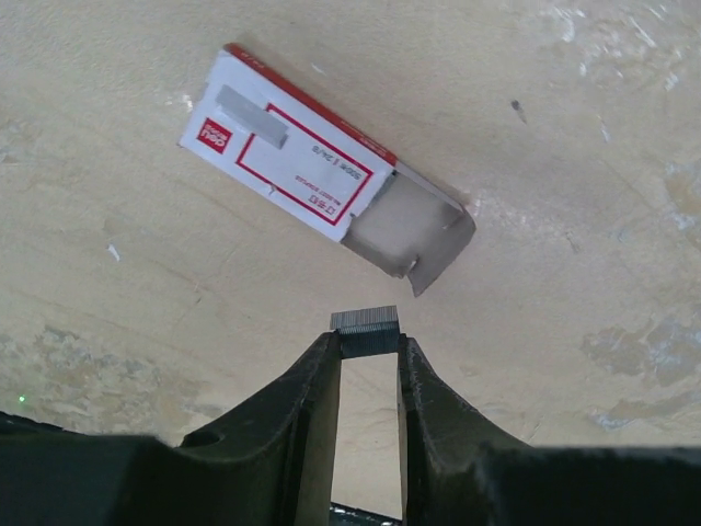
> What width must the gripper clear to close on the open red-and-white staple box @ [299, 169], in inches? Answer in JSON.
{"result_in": 1.6}
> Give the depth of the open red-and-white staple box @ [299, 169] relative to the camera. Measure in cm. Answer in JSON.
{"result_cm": 16.8}
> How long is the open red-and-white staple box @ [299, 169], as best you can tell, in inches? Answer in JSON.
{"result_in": 4.2}
